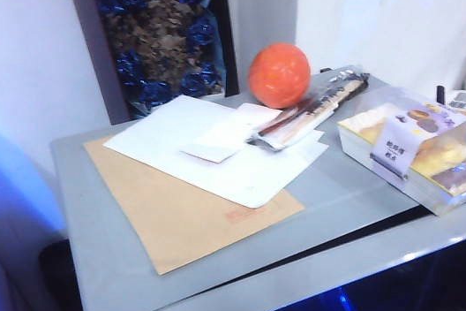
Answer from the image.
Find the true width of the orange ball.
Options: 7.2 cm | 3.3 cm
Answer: 7.2 cm
